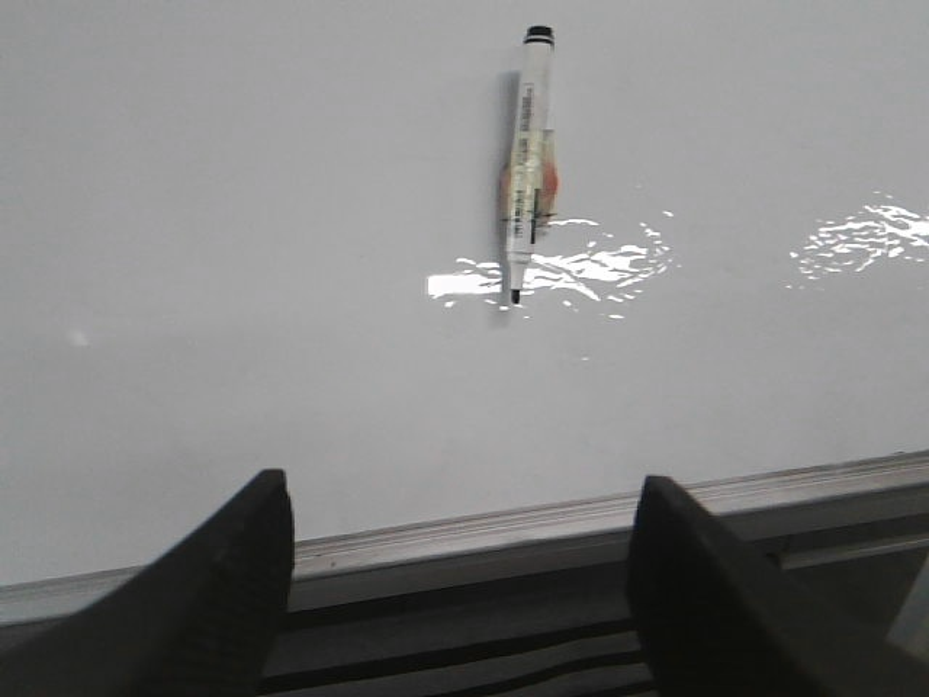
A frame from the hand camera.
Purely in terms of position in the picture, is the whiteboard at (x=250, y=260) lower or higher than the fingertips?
higher
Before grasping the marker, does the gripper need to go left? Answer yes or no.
no
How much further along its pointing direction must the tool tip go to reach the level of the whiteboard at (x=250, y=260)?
10.1 inches
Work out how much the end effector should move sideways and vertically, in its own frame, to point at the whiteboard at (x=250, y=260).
left by 4.1 inches, then down by 1.1 inches
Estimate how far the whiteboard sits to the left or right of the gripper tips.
left by 4.1 inches
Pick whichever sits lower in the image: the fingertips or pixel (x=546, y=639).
pixel (x=546, y=639)
